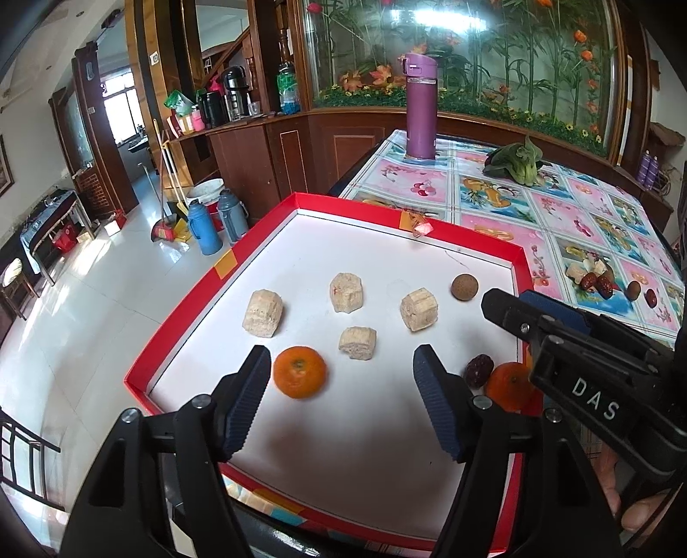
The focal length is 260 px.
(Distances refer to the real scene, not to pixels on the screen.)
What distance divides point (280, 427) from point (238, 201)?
150.4 cm

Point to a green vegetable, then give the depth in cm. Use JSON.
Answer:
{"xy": [518, 160], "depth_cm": 35.5}

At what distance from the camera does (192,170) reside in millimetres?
1588

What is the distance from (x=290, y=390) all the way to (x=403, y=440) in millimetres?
73

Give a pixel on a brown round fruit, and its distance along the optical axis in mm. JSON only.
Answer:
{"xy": [463, 286], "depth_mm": 197}

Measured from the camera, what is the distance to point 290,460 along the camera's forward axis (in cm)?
12.6

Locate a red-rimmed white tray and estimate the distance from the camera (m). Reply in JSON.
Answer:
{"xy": [223, 266], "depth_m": 0.211}

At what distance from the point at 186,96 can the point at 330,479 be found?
2133 millimetres

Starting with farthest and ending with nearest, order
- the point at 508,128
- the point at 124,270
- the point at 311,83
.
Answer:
the point at 124,270 > the point at 311,83 > the point at 508,128

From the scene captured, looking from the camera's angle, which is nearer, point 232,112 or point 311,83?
point 311,83

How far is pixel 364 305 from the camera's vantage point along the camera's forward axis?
8.06 inches

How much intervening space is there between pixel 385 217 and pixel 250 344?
0.589 ft

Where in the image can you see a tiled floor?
(86,309)

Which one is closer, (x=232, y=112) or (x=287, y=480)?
(x=287, y=480)

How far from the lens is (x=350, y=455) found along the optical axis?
12.8cm

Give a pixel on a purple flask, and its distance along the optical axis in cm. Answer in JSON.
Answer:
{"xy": [422, 108], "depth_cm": 40.3}

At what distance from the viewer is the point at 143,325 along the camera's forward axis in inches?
46.13

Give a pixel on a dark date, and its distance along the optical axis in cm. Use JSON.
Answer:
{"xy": [480, 365], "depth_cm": 14.7}

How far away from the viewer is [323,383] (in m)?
0.150

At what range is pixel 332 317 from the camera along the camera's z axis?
0.647ft

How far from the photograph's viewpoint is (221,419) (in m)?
0.068

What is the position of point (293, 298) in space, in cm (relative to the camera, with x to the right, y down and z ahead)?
(-3.8, 1.3, 21.1)

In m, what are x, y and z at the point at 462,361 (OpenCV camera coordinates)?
(0.086, 0.055, 0.167)
